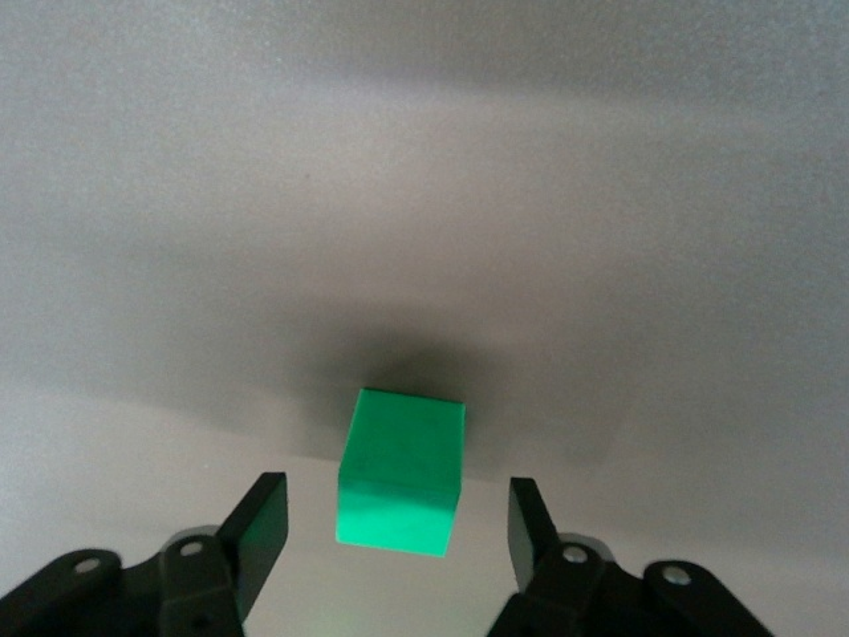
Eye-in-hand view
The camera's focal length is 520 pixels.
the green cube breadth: 3 centimetres.
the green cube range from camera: 15 centimetres.
